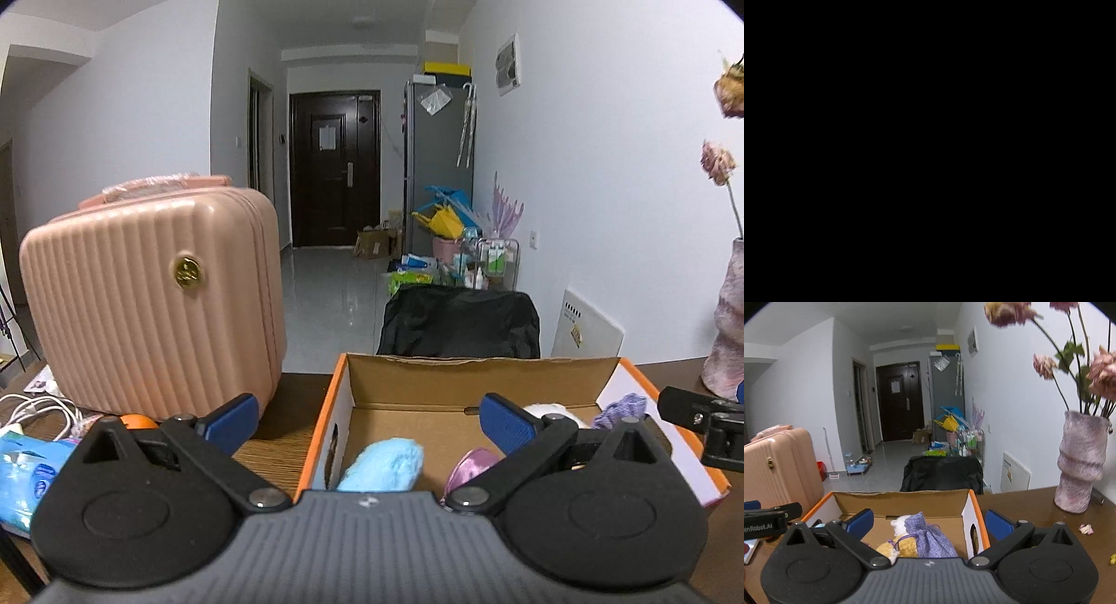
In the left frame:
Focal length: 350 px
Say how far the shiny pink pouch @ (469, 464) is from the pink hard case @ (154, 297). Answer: 0.274m
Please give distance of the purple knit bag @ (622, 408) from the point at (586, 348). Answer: 1.074m
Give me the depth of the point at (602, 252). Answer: 1.010m
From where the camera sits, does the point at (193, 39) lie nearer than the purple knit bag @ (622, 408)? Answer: Nope
